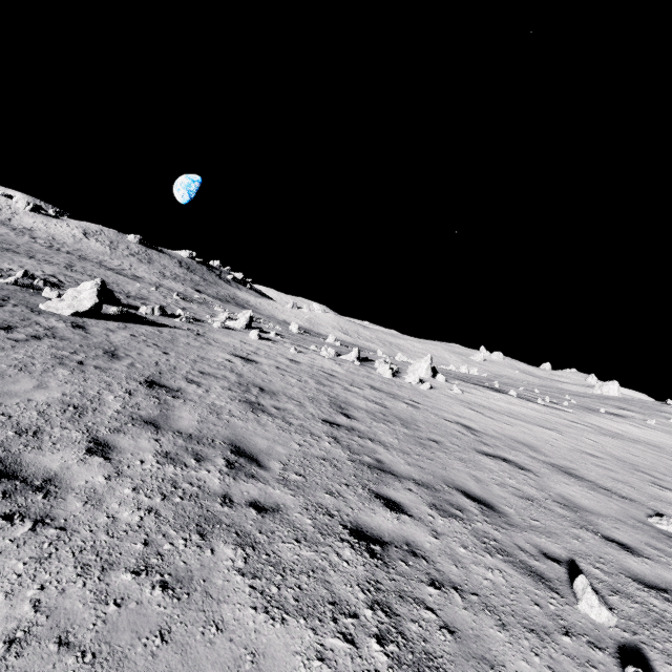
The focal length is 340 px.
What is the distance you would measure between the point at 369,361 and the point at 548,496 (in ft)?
53.0

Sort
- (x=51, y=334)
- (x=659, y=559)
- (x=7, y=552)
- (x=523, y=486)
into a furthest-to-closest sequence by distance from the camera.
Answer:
1. (x=51, y=334)
2. (x=523, y=486)
3. (x=659, y=559)
4. (x=7, y=552)

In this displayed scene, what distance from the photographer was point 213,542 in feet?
11.0

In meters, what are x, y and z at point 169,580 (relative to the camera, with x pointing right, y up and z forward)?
(-1.38, -2.03, 2.79)

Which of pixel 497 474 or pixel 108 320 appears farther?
pixel 108 320

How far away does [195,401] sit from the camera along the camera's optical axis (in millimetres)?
7168

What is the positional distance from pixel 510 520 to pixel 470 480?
50.9 inches

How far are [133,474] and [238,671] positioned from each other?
8.65 ft

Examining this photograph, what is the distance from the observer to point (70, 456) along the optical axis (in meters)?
4.11

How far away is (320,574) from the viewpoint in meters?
3.30

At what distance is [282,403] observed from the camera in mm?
8688

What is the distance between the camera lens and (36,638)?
2.13 metres

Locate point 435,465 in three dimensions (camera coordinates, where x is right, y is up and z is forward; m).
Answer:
(2.10, -2.74, 7.10)

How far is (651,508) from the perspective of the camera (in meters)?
7.79

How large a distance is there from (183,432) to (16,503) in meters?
2.46

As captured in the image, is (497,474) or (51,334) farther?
(51,334)

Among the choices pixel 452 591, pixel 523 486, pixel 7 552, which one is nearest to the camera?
pixel 7 552

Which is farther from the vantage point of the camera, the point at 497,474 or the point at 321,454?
the point at 497,474

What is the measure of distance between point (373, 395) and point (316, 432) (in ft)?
18.2

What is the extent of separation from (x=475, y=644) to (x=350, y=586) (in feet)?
3.83

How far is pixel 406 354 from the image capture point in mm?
79000

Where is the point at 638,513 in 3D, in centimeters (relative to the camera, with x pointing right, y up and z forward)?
(652, -383, 723)

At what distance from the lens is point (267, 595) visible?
9.51 feet
